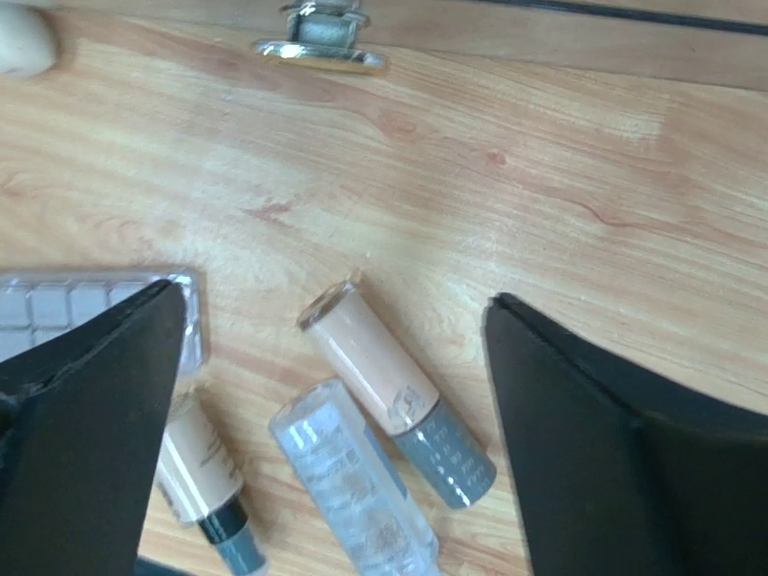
How far away from the fingertips is the gridded palette?
1: 23.0 centimetres 2: 11.5 centimetres 3: 46.2 centimetres
1
Give me the fingertip distance to the tan tube near (386, 381).
1: 14.2 centimetres 2: 7.7 centimetres 3: 4.2 centimetres
1
